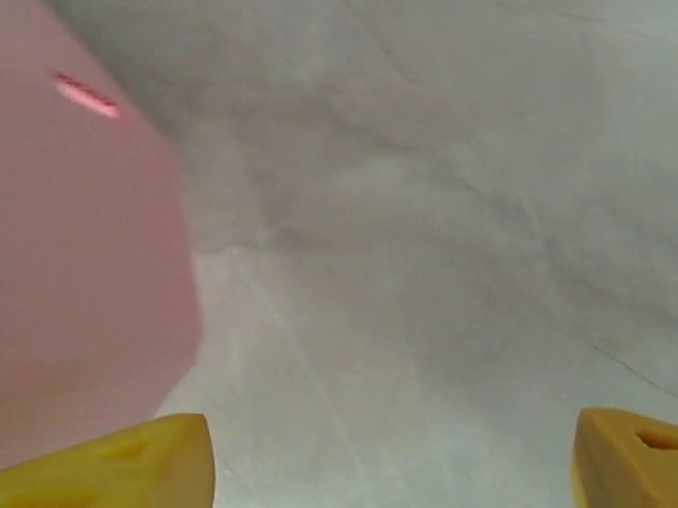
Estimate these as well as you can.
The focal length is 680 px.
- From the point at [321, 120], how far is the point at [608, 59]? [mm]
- Somewhere around 65 mm.
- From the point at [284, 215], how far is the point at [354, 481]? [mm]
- Somewhere around 61 mm.
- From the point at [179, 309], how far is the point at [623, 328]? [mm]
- Somewhere around 101 mm.
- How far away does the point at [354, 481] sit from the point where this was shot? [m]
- Approximately 0.153 m.
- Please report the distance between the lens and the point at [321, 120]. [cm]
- It's about 15.4 cm away.
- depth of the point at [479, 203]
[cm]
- 14.6 cm.
